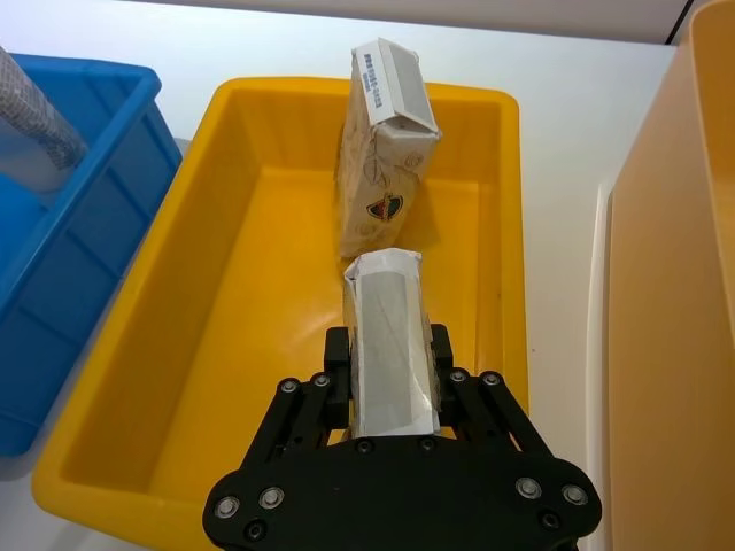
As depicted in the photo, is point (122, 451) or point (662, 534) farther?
point (122, 451)

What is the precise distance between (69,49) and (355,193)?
36.2 cm

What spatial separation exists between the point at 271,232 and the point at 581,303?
20.0 cm

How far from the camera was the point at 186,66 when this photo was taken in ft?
1.293

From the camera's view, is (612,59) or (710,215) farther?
(612,59)

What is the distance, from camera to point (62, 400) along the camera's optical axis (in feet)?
0.813

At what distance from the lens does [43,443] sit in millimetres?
237

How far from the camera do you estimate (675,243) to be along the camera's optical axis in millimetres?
177

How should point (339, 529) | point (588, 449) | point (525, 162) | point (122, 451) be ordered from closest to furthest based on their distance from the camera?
point (339, 529), point (122, 451), point (588, 449), point (525, 162)

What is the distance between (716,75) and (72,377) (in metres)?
0.397

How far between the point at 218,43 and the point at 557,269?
1.155ft

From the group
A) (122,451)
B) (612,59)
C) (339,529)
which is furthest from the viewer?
(612,59)

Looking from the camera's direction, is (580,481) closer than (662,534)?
Yes

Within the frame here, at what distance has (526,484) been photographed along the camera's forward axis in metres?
0.107

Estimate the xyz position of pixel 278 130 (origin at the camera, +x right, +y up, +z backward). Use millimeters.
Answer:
(-59, 94, -294)

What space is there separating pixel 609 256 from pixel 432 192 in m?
0.121

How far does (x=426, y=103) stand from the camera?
0.210 metres

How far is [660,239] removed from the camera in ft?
0.640

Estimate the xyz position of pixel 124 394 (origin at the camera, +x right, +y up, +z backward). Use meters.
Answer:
(-0.107, -0.052, -0.196)

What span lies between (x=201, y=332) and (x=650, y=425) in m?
0.225

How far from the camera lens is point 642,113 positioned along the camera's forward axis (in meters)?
0.348

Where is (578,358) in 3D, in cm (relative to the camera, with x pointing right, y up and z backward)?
(11.8, -4.8, -25.5)

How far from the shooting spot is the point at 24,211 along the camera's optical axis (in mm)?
306
